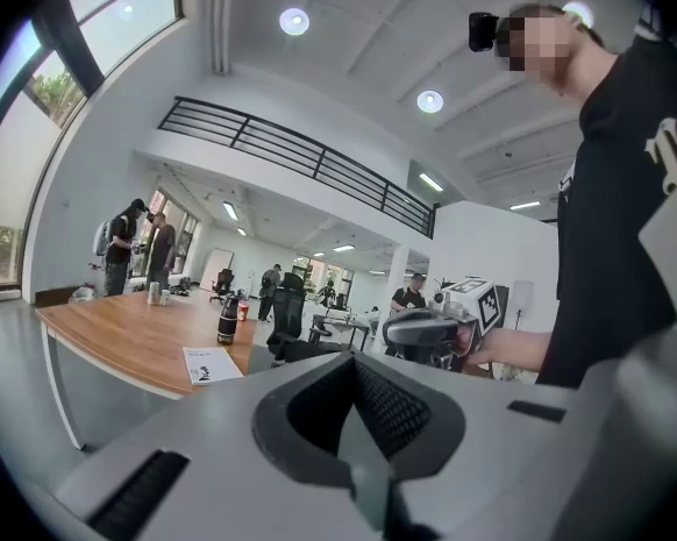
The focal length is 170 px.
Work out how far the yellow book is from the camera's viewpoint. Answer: Yellow book not visible.
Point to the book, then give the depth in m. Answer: column 214, row 364, 0.58 m
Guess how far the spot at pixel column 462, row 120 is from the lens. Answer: 3.18 m.
